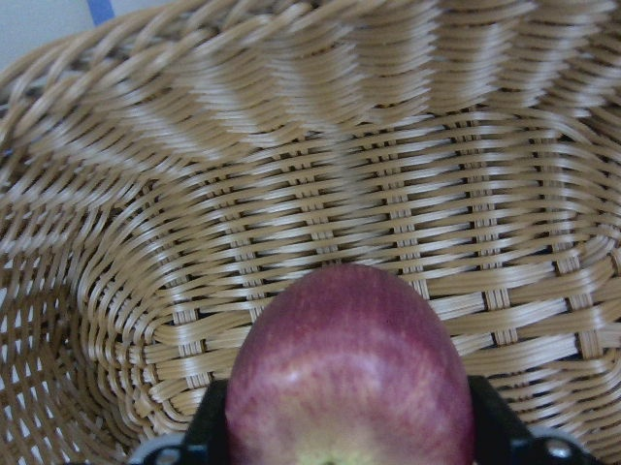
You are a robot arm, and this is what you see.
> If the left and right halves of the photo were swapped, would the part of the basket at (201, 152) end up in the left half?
No.
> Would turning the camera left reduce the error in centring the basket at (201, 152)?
Yes.
